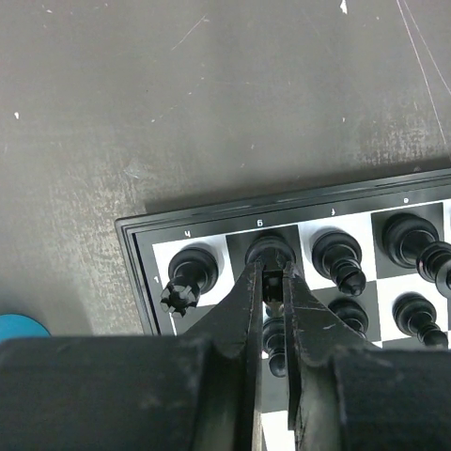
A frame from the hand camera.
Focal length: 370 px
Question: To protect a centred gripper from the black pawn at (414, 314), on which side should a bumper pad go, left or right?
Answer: right

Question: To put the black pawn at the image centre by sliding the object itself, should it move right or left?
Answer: left

